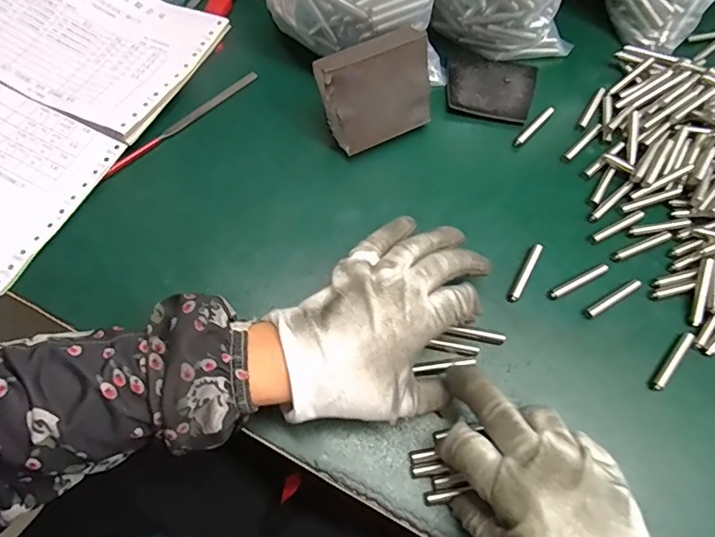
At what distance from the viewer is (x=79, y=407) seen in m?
0.235

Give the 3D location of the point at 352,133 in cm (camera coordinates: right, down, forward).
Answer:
(-0.4, -10.2, 36.5)

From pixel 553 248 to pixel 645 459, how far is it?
151 millimetres

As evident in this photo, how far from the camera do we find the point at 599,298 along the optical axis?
343mm

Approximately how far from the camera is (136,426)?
0.818 feet

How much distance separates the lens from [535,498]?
0.222 metres

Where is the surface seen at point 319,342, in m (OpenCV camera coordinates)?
(-0.021, 0.040, 0.265)

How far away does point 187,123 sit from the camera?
1.292ft

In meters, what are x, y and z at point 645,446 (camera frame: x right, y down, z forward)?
(0.181, 0.112, 0.304)

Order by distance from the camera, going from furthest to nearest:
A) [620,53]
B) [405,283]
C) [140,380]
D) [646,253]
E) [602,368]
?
1. [620,53]
2. [646,253]
3. [602,368]
4. [405,283]
5. [140,380]

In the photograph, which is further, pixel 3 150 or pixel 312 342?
pixel 3 150

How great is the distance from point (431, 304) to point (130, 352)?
0.166 m

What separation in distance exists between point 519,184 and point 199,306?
26.2 cm

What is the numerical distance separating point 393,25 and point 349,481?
0.317 metres

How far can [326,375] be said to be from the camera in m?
0.258

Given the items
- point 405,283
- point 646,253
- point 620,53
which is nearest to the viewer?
point 405,283

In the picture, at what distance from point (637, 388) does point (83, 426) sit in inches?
13.05

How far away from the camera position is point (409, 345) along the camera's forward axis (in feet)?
0.891

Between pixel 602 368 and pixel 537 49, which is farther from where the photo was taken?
pixel 537 49

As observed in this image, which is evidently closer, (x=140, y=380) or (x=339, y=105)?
(x=140, y=380)

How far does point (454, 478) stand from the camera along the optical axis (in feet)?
0.941

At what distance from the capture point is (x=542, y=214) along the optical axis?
374 millimetres

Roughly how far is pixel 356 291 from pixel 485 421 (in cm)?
10.2
